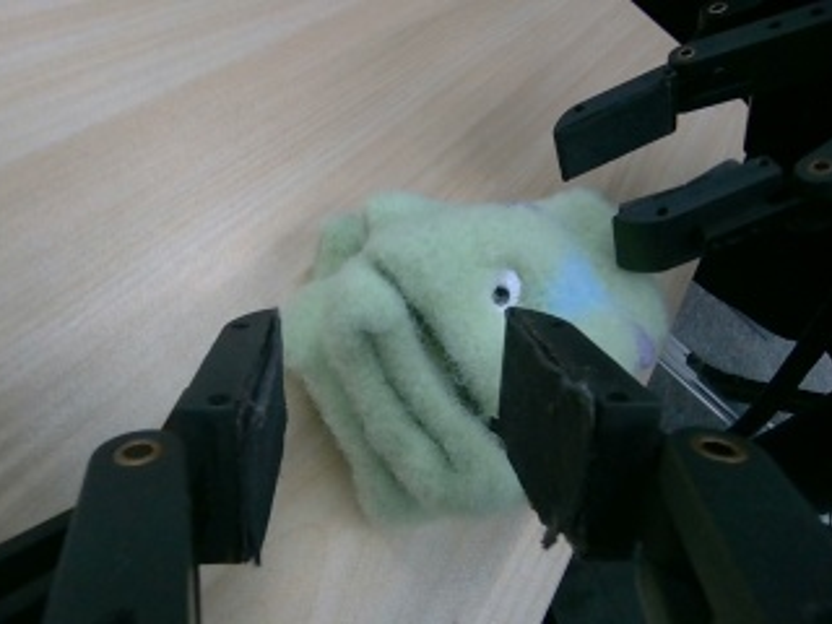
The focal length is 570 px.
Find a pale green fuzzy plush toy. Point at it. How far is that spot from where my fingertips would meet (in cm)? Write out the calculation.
Where the fingertips would meet: pixel (399, 349), depth ~ 11.4 cm
Pale green fuzzy plush toy: pixel (430, 263), depth ~ 12.9 cm
Forward = object depth - fingertip depth = 12.9 - 11.4 = 1.5 cm
Right of the fingertips ~ 0.8 cm
Down from the fingertips ~ -1.9 cm
Total distance = sqrt(forward**2 + right**2 + down**2) = sqrt(1.5**2 + 0.8**2 + (-1.9)**2) = 2.5 cm
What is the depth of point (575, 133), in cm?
18.6
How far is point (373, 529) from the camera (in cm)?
14.6
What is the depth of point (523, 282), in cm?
13.5
